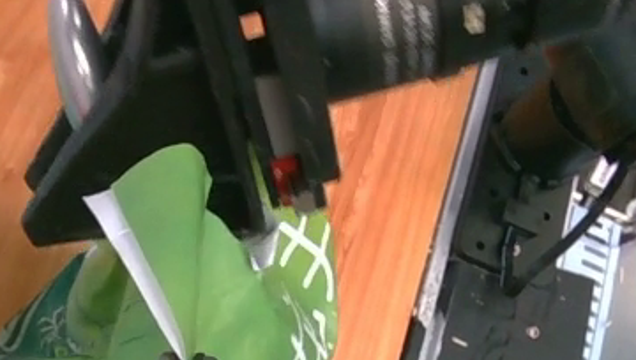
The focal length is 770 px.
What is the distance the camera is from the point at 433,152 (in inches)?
21.34

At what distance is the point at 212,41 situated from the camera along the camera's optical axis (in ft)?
0.63

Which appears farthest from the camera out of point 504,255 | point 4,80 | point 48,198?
point 504,255

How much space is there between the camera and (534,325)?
51.2cm

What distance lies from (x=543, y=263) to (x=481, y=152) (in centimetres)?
8.5

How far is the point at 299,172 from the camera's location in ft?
0.74

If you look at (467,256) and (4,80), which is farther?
(467,256)

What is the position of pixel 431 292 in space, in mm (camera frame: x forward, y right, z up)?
(500, 71, -72)

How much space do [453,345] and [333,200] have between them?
0.389ft

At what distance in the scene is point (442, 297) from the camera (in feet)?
1.66

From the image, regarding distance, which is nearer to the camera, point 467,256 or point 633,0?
point 633,0

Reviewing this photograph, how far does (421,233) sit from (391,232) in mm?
21

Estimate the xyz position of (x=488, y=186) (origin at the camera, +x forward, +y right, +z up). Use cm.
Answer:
(53.6, 11.1, -0.6)

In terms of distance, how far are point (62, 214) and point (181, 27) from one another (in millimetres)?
78

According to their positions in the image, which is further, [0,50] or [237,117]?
[0,50]

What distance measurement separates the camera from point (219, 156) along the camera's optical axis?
22.5 centimetres

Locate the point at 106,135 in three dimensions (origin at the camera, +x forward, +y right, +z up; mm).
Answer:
(215, -60, 13)

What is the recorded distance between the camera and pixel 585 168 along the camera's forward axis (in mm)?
538

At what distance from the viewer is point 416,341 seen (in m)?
0.48

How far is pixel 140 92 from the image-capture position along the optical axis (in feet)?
0.67

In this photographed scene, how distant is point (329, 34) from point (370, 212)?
31.0cm

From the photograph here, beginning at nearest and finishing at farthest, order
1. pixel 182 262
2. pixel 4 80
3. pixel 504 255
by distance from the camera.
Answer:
pixel 182 262, pixel 4 80, pixel 504 255

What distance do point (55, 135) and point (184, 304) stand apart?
12.7cm
